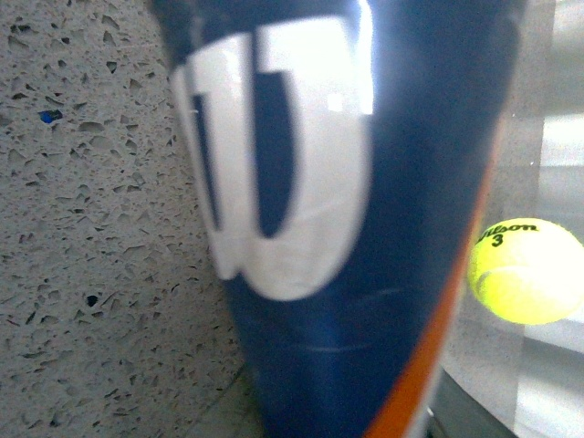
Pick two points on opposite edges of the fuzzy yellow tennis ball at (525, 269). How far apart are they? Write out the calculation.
True span: about 6.7 cm
Opposite edges: (525, 218), (525, 325)
Span in pixels = 325 - 218 = 107 px
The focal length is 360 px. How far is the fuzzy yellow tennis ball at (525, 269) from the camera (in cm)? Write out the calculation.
Distance = focal length * true span / span in pixels = 360 * 6.7 / 107 = 22.5 cm
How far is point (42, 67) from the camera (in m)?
0.076
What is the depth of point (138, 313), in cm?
9.4
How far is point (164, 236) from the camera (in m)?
0.098
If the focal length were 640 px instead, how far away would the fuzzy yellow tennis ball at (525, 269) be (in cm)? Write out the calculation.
Distance = focal length * true span / span in pixels = 640 * 6.7 / 107 = 40.1 cm
